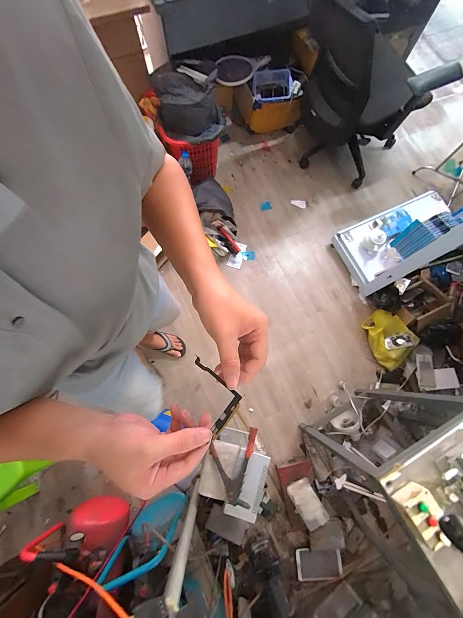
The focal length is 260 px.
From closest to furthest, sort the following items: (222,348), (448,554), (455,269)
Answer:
(222,348), (448,554), (455,269)

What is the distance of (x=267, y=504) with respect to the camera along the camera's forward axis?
1218mm

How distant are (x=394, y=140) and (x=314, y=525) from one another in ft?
7.397

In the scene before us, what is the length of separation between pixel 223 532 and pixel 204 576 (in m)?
0.161

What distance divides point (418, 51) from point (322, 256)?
1.682 meters

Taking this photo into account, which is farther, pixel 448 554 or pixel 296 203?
pixel 296 203

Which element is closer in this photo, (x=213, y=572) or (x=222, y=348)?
(x=222, y=348)

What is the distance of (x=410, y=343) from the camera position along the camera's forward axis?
1334 millimetres

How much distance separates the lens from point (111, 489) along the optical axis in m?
1.212

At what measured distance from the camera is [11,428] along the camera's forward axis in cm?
31.1

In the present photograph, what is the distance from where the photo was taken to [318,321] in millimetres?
1487

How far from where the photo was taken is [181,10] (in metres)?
1.063

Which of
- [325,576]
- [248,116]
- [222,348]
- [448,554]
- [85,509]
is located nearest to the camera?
[222,348]

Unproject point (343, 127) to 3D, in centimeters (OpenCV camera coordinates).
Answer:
(62.4, -101.2, 142.6)

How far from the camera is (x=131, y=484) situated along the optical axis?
0.276 metres

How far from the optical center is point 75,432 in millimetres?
301

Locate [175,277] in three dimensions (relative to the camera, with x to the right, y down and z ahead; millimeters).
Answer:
(-331, -187, 1505)

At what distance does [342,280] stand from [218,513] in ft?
4.518

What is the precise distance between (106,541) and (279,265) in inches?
57.79

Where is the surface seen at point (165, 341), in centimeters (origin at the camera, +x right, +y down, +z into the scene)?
(-35.6, 17.7, 138.8)

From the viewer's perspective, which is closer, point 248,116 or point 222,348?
point 222,348

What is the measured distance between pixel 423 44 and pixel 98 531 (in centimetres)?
330.9

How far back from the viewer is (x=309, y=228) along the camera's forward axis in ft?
5.248
